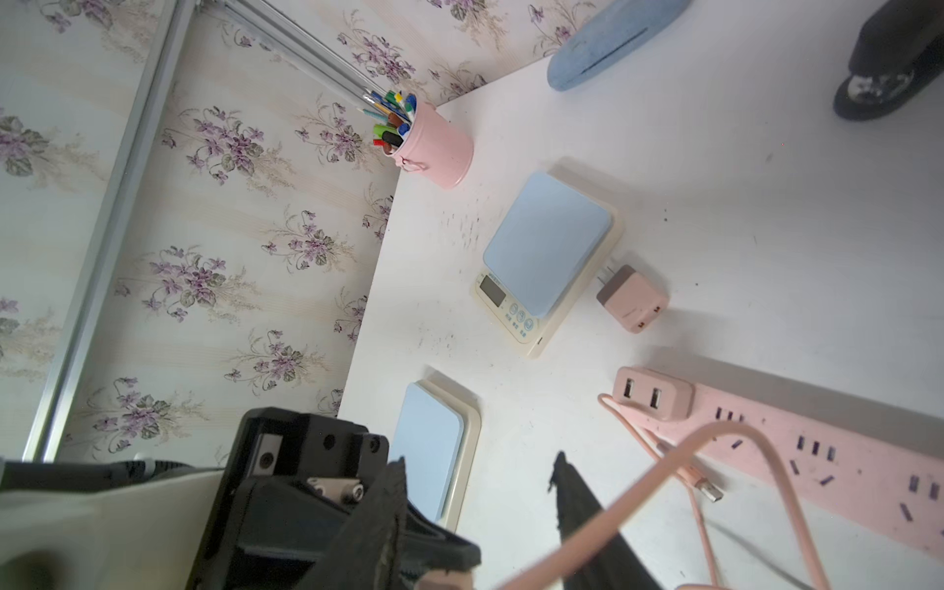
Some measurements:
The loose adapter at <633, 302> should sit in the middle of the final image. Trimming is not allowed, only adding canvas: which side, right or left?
Right
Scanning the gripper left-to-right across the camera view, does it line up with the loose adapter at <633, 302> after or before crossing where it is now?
After
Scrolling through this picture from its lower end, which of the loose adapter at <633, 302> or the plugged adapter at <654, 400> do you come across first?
The plugged adapter
